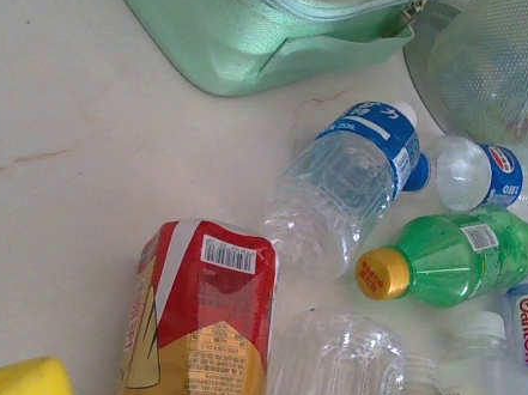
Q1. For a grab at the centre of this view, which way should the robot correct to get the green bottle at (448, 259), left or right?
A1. Right.

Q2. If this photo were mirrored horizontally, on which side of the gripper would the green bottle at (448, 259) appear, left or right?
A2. Left.

